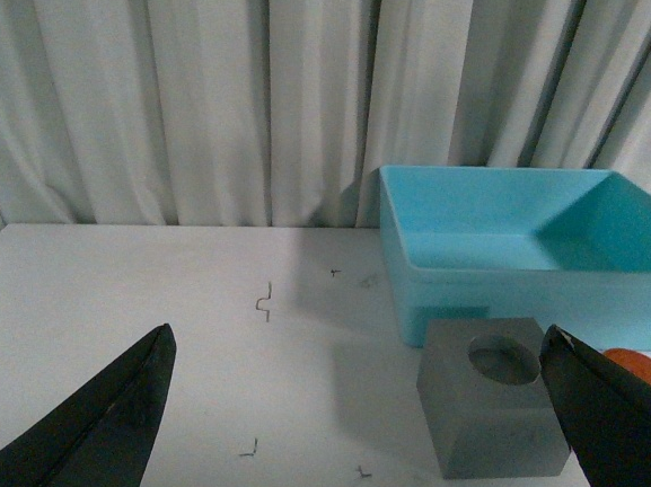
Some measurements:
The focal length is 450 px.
Q1. The round-recess cube located at column 490, row 416 within 0.1 metres of the fingers' ends? Write 1 for yes and 0 for no.
A1. 0

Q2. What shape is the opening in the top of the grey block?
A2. Round

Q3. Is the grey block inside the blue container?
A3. No, the grey block is outside the container, on the white surface.

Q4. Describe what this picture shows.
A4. Two black gripper fingers reach over a white tabletop with a light blue open bin, a grey block with a recess in its top and a partly hidden orange object, in front of a pale curtain.

